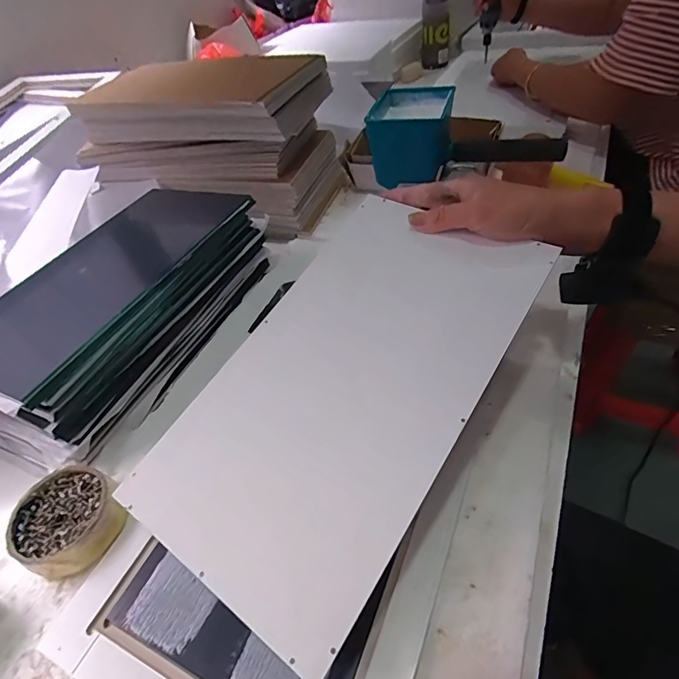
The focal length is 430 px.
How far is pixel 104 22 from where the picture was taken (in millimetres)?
1658

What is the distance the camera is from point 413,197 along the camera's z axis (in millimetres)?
441

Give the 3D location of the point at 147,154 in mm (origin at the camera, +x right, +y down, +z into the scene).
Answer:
(-329, -317, 744)

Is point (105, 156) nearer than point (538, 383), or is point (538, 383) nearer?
point (538, 383)

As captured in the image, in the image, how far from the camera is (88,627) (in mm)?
321

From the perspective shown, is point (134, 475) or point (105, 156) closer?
point (134, 475)

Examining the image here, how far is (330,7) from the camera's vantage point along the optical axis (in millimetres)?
1582

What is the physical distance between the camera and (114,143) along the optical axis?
0.746 m

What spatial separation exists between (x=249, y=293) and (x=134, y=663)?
16.29 inches

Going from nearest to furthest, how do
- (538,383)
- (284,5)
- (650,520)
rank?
(538,383) → (650,520) → (284,5)

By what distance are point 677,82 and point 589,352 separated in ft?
2.845

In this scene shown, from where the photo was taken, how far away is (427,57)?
1.344 meters

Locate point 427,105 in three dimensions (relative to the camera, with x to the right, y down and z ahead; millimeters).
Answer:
(115, -306, 566)

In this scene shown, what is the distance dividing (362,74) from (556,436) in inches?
38.82

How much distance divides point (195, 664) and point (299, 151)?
0.800 metres

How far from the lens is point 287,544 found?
31.9 cm

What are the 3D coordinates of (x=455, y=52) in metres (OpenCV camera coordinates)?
(0.363, -0.896, 1.352)

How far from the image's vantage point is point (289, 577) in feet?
0.977

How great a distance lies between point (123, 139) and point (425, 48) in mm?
1007

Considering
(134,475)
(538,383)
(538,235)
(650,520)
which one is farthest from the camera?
(650,520)

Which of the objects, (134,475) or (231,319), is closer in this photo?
(134,475)

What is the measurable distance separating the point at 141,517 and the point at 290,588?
0.122 m

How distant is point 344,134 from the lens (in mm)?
876
